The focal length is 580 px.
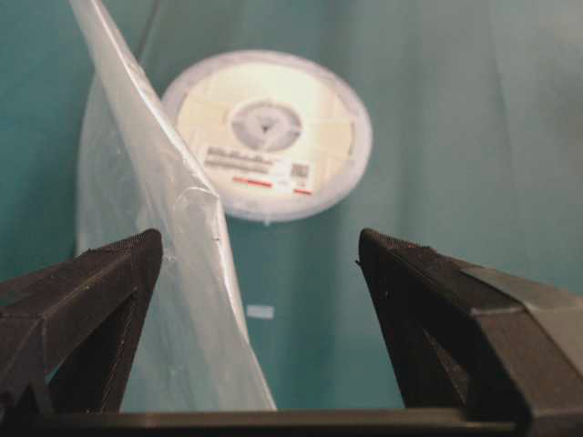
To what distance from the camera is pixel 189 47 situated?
498 mm

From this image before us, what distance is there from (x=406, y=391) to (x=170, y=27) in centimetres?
44.5

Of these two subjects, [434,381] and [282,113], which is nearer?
[434,381]

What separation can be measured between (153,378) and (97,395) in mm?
202

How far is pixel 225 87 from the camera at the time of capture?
18.38 inches

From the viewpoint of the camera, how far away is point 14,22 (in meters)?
0.49

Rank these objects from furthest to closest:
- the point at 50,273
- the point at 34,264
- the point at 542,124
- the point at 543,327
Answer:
the point at 542,124, the point at 34,264, the point at 50,273, the point at 543,327

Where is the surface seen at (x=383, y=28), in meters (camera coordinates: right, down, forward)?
(0.095, -0.173, 0.538)

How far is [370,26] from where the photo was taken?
53.8cm

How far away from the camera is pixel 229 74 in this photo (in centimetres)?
47.5

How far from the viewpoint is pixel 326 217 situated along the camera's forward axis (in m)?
0.42

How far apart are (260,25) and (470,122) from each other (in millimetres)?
203

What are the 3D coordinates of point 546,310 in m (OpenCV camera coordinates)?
(0.039, 0.014, 0.086)

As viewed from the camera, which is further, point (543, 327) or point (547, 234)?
point (547, 234)

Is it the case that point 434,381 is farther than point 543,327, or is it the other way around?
point 434,381

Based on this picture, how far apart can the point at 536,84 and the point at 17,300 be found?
1.726ft

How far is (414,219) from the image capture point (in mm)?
429

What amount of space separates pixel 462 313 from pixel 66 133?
402mm

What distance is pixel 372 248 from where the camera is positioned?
5.71 inches

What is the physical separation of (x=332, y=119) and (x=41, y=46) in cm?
25.0

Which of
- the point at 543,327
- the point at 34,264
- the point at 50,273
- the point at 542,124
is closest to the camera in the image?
the point at 543,327

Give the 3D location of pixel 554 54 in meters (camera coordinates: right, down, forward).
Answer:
(0.260, -0.153, 0.547)

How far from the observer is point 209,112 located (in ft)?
1.48
